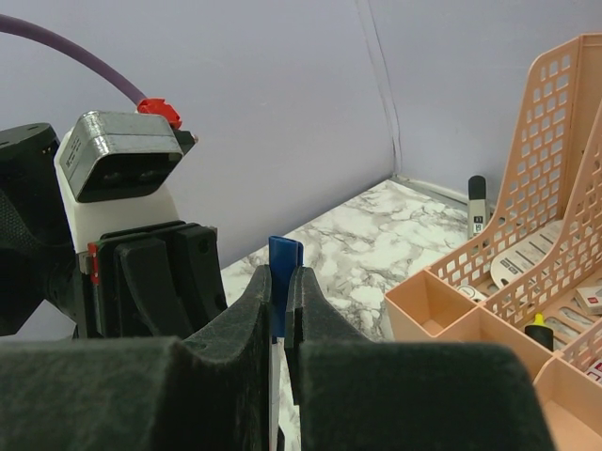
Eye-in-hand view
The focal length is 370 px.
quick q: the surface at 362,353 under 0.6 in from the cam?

No.

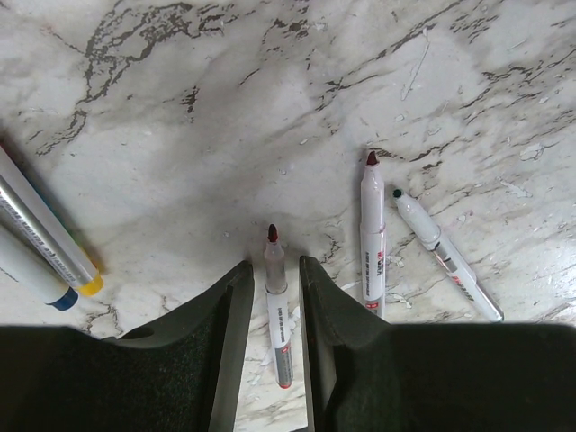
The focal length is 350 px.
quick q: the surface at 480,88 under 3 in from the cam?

No.

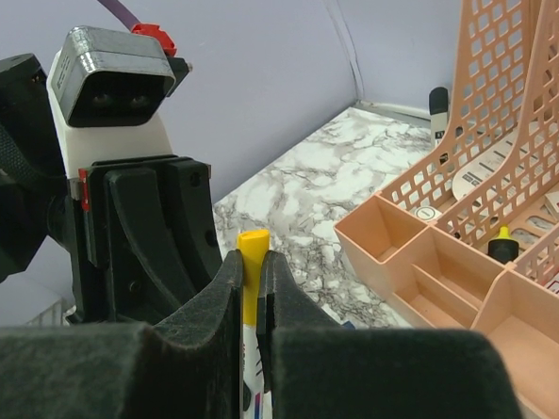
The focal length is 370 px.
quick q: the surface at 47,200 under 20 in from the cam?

Yes.

